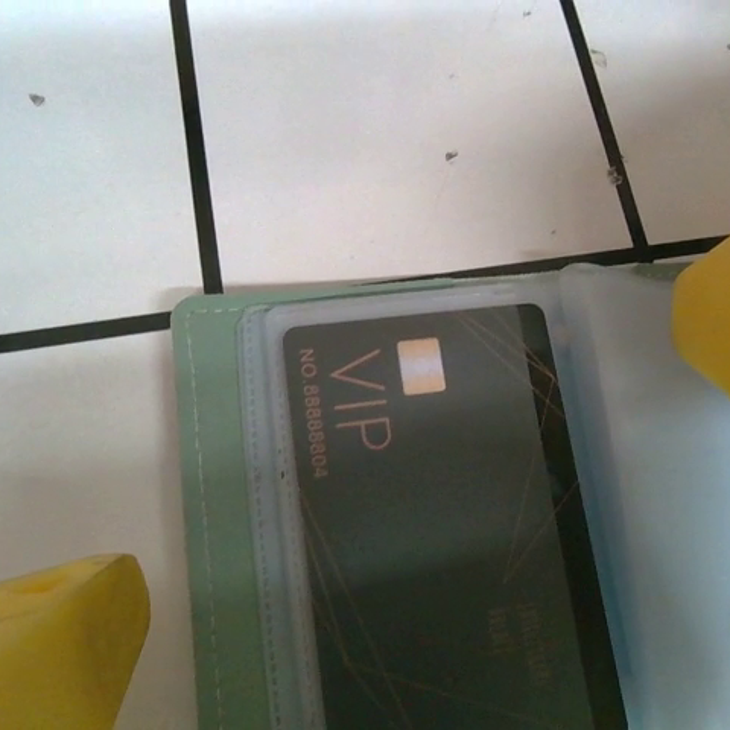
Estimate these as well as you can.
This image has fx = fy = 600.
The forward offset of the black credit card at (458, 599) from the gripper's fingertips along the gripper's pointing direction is 0.01 m.
